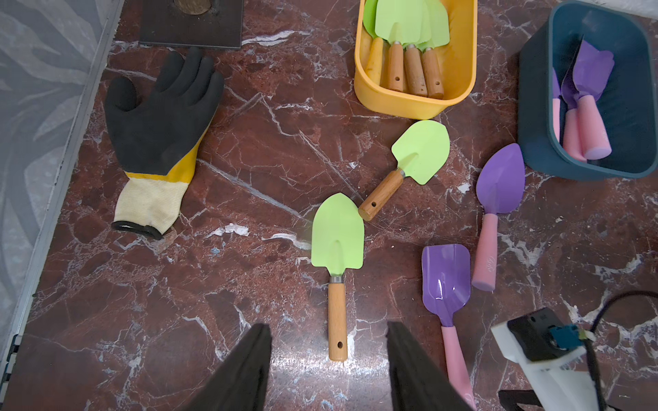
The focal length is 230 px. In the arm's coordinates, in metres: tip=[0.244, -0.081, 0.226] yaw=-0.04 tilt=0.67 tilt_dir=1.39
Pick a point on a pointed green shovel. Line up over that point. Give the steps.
Pointed green shovel: pixel (338, 241)
Where the gripper would land: (309, 277)
Gap right in the image ≈ 0.039 m
Gap up in the image ≈ 0.045 m
Image right, in the arm's axes = (cos(yaw), sin(yaw)) = (cos(-0.04), sin(-0.04)) = (0.999, -0.040)
Image up, in the arm's axes = (-sin(yaw), cos(yaw)) = (0.040, 0.999)
Move = gap right · image right + gap up · image up = 0.039 · (0.999, -0.040) + 0.045 · (0.040, 0.999) = (0.041, 0.043) m
Target = tip + move = (0.244, -0.081) + (0.041, 0.043) = (0.285, -0.038) m
Length of the move = √(0.041² + 0.043²) = 0.059 m
Lined up before moving (within 0.02 m)? 0.059 ≥ 0.02, so no
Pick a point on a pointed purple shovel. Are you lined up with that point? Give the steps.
Pointed purple shovel: pixel (500, 182)
Where the gripper would land: (309, 277)
Gap right in the image ≈ 0.290 m
Gap up in the image ≈ 0.130 m
Image right, in the arm's axes = (cos(yaw), sin(yaw)) = (cos(-0.04), sin(-0.04)) = (0.999, -0.040)
Image up, in the arm's axes = (-sin(yaw), cos(yaw)) = (0.040, 0.999)
Move = gap right · image right + gap up · image up = 0.290 · (0.999, -0.040) + 0.130 · (0.040, 0.999) = (0.295, 0.118) m
Target = tip + move = (0.244, -0.081) + (0.295, 0.118) = (0.539, 0.037) m
Length of the move = √(0.295² + 0.118²) = 0.318 m
Lined up (within 0.02 m)? 0.318 ≥ 0.02, so no
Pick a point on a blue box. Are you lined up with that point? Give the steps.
Blue box: pixel (534, 149)
Where the gripper would land: (309, 277)
Gap right in the image ≈ 0.323 m
Gap up in the image ≈ 0.169 m
Image right, in the arm's axes = (cos(yaw), sin(yaw)) = (cos(-0.04), sin(-0.04)) = (0.999, -0.040)
Image up, in the arm's axes = (-sin(yaw), cos(yaw)) = (0.040, 0.999)
Move = gap right · image right + gap up · image up = 0.323 · (0.999, -0.040) + 0.169 · (0.040, 0.999) = (0.329, 0.156) m
Target = tip + move = (0.244, -0.081) + (0.329, 0.156) = (0.573, 0.075) m
Length of the move = √(0.329² + 0.156²) = 0.364 m
Lined up (within 0.02 m)? 0.364 ≥ 0.02, so no
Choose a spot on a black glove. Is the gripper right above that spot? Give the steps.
Black glove: pixel (160, 117)
Where the gripper would land: (309, 277)
Gap right in the image ≈ -0.189 m
Gap up in the image ≈ 0.186 m
Image right, in the arm's axes = (cos(yaw), sin(yaw)) = (cos(-0.04), sin(-0.04)) = (0.999, -0.040)
Image up, in the arm's axes = (-sin(yaw), cos(yaw)) = (0.040, 0.999)
Move = gap right · image right + gap up · image up = -0.189 · (0.999, -0.040) + 0.186 · (0.040, 0.999) = (-0.181, 0.193) m
Target = tip + move = (0.244, -0.081) + (-0.181, 0.193) = (0.063, 0.112) m
Length of the move = √((-0.181)² + 0.193²) = 0.265 m
Lined up (within 0.02 m)? 0.265 ≥ 0.02, so no
